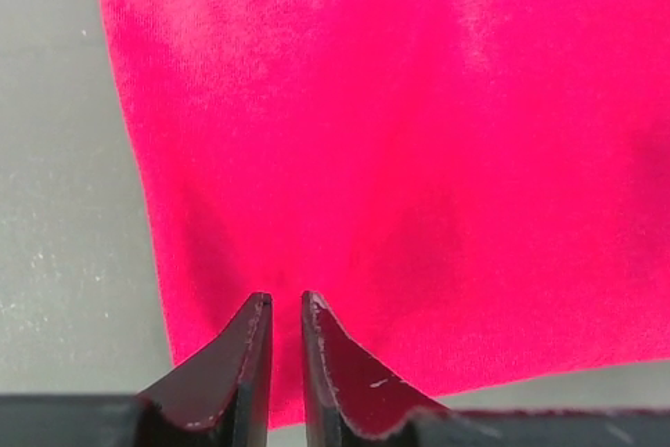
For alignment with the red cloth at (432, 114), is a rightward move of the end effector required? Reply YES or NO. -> YES.
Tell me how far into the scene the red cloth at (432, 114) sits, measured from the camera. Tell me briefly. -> The estimated depth of the red cloth at (432, 114) from the camera is 5.7 in.
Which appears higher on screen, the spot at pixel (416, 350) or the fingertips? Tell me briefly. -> The fingertips are higher in the image.
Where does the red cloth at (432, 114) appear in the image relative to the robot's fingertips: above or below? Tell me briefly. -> The red cloth at (432, 114) appears above the robot's fingertips in the image.
